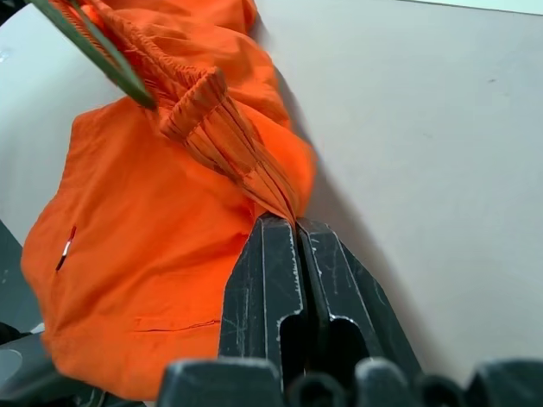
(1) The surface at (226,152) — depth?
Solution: 9.2 cm
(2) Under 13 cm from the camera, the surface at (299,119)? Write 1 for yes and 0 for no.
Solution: 0
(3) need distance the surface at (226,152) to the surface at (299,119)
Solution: 17.9 cm
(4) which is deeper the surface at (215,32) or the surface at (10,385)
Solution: The surface at (10,385)
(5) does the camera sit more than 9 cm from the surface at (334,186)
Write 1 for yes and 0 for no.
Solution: 1
